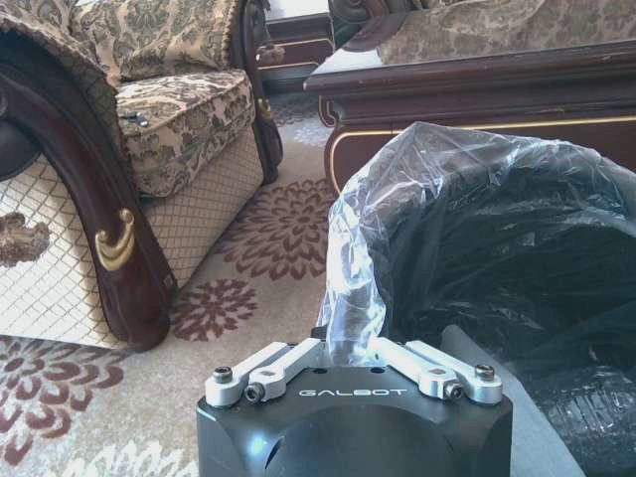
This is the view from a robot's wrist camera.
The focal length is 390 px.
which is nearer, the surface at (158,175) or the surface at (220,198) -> the surface at (158,175)
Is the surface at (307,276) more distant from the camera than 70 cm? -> yep
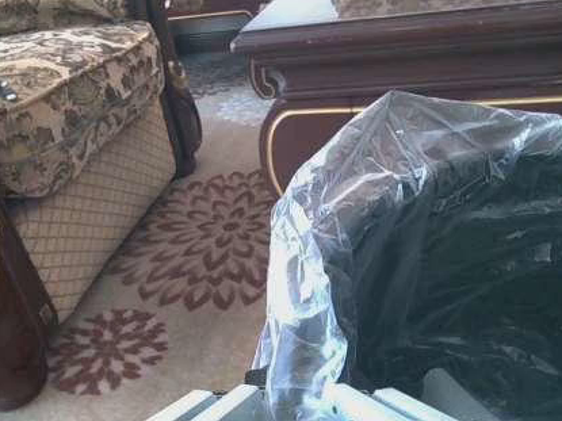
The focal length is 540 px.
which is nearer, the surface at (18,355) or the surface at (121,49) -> the surface at (18,355)
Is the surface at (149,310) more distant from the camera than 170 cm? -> nope
